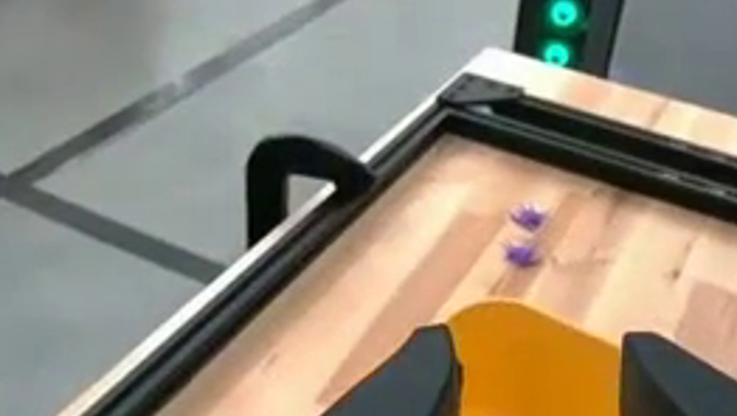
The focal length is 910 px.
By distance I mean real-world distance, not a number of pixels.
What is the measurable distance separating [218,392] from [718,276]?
0.36 m

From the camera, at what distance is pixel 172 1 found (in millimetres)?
3233

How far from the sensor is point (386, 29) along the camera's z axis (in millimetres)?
3113

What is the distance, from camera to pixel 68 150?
240.0 centimetres

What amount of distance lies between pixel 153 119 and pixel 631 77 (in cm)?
138.4

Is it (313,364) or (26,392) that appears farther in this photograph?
(26,392)

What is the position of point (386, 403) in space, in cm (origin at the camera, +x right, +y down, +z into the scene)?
(0.2, 1.8, 8.3)

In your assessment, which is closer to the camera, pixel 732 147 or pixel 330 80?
pixel 732 147

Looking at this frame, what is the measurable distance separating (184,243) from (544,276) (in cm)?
155.4

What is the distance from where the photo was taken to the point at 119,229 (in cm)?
212.7

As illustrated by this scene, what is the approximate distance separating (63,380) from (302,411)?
132.3 cm

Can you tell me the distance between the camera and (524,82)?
866mm

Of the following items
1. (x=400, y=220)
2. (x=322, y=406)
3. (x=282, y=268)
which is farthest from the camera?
(x=400, y=220)

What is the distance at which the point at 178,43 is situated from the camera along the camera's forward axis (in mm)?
2961

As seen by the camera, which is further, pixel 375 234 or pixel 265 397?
pixel 375 234

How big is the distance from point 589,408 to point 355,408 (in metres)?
0.42

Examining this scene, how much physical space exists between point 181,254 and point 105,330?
0.889 feet

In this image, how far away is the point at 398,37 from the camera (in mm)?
3051

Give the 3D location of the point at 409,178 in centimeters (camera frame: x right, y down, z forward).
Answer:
(3.4, -2.3, 72.8)

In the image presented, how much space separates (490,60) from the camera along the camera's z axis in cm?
90.3

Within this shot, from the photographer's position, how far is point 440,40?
306.6 centimetres

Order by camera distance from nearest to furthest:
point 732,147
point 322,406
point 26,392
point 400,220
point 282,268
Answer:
1. point 322,406
2. point 282,268
3. point 400,220
4. point 732,147
5. point 26,392

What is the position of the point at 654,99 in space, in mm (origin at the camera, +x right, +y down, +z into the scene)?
(278, -105, 862)
